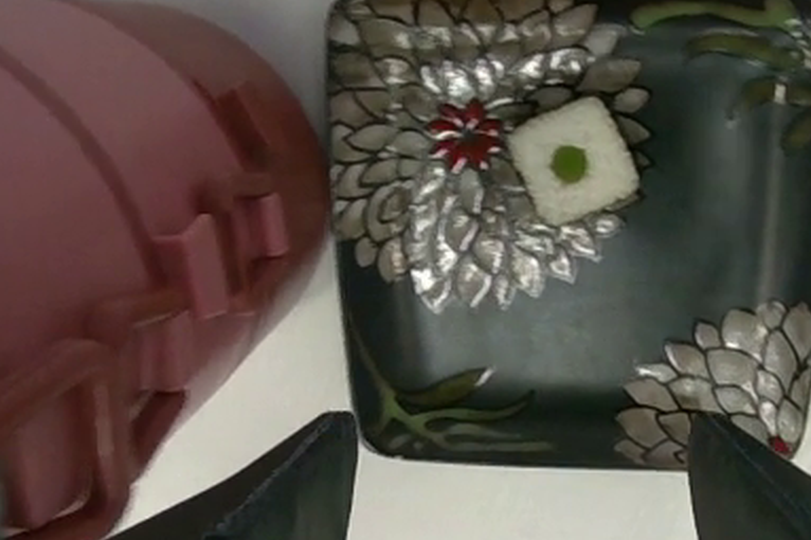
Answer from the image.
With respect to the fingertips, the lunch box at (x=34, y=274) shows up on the left side of the frame.
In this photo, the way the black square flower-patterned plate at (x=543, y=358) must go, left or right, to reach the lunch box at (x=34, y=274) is left.
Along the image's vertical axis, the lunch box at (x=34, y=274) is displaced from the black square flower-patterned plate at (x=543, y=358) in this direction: up.
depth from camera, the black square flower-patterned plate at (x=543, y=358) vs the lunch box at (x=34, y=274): farther
